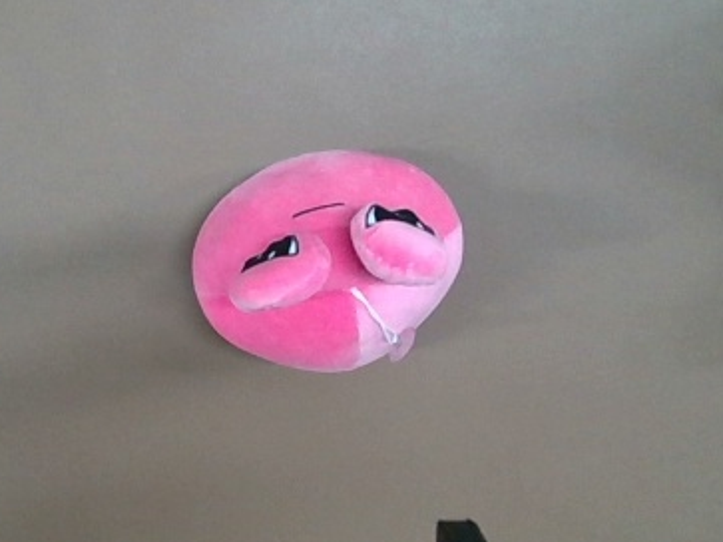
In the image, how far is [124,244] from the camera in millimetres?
603

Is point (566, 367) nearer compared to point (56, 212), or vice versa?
point (56, 212)

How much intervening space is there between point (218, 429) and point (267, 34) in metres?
0.324

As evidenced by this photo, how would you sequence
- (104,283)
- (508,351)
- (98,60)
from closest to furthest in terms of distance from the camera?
(98,60) < (104,283) < (508,351)

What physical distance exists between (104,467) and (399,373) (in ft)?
0.868

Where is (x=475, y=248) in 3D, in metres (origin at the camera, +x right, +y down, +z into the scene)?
(0.088, -0.018, 0.626)

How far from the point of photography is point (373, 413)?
65.1 cm

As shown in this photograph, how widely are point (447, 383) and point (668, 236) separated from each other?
0.681 feet

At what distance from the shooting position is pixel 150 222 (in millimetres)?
601

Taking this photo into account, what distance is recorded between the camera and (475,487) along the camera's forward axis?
26.48 inches

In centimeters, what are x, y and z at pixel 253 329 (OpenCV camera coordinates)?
(-7.2, 3.9, 51.0)

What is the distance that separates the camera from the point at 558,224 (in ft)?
2.058

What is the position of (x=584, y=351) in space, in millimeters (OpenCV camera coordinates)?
(178, 65, 652)

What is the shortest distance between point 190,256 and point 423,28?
0.251m

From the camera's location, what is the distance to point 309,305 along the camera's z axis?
1.555 ft

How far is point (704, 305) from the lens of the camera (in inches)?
25.60

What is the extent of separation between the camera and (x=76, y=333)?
24.26 inches

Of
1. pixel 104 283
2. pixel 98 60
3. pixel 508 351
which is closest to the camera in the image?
pixel 98 60

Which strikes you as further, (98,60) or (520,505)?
(520,505)

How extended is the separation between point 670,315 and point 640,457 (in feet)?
0.404

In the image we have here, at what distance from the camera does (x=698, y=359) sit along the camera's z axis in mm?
661

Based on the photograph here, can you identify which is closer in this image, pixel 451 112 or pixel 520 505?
pixel 451 112

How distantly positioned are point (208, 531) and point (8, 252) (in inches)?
11.57
